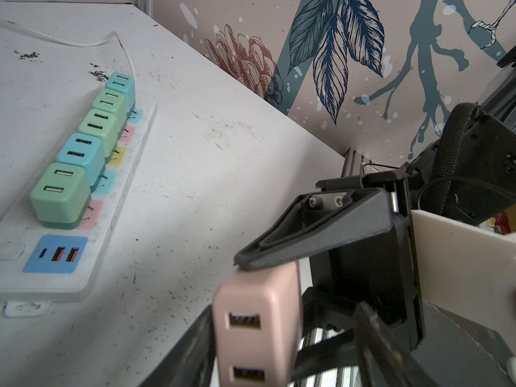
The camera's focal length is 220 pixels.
**Question:** Lateral offset, tool tip to the blue socket block located at (x=58, y=252)?
**Answer:** 20.8 cm to the left, roughly.

**Question:** Estimate the camera's range to the blue socket block located at (x=58, y=252).
**Answer:** 20.0 cm.

